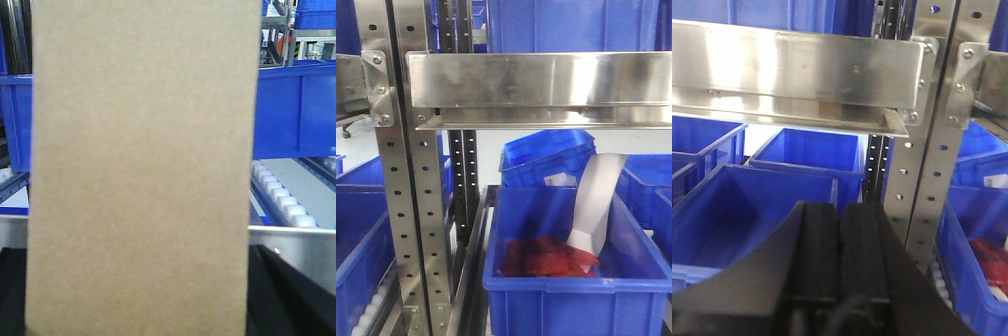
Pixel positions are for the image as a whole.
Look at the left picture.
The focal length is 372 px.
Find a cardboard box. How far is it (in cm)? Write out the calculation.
Location: (143, 151)
Endpoints: (31, 179), (249, 183)
Span in pixels = √((249 − 31)² + (183 − 179)²) = 218 px
Physical span ≈ 4.8 cm
Distance from the camera = focal length × physical span ÷ span in pixels = 372 × 4.8 ÷ 218 = 8.2 cm
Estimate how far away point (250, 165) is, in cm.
8.1
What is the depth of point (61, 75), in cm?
8.0
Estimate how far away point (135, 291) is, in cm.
8.3
